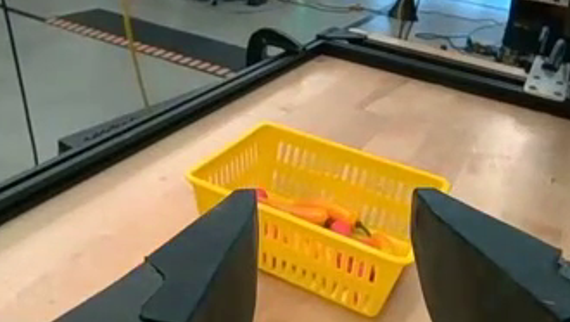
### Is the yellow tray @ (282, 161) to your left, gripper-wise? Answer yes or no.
Yes

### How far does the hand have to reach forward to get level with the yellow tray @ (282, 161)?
309 millimetres

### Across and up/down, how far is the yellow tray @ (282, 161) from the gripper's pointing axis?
Left by 13 millimetres; down by 121 millimetres

